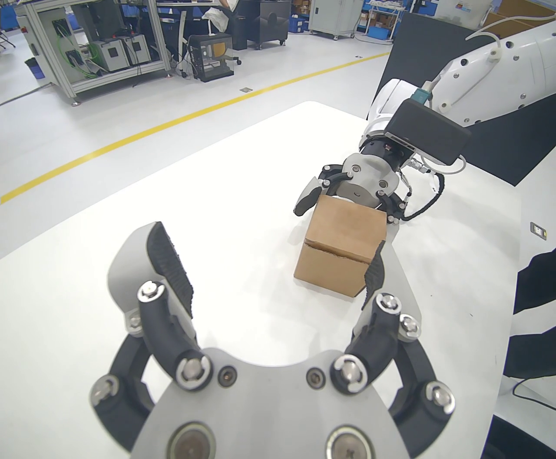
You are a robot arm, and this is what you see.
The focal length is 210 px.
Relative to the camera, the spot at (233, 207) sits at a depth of 0.36 m.
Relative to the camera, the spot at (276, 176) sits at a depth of 0.41 m.
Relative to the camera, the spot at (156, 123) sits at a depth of 1.80 m.
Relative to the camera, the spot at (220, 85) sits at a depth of 2.40 m.
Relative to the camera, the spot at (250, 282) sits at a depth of 0.27 m.
